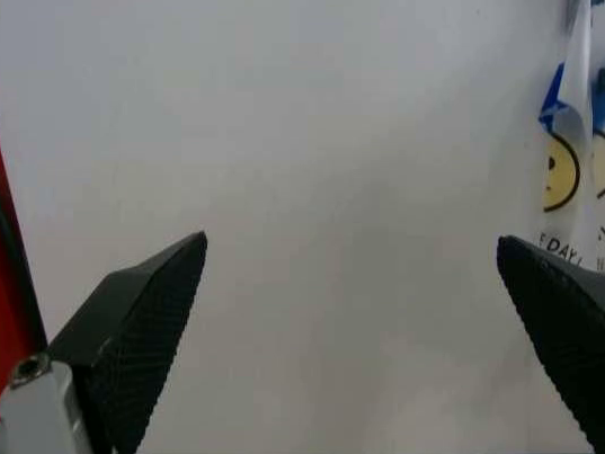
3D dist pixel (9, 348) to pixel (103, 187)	277 mm
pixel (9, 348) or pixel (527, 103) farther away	pixel (9, 348)
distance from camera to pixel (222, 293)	559 mm
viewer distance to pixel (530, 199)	482 mm
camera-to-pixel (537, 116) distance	460 mm
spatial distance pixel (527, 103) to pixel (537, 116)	20 mm
